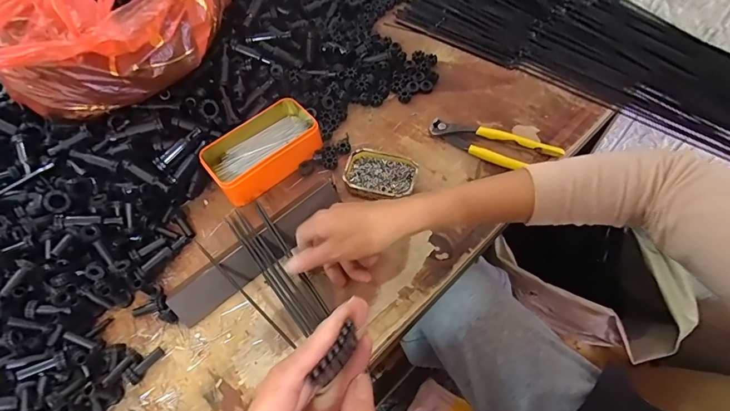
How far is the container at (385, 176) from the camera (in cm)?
48.7
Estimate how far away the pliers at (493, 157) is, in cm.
49.5
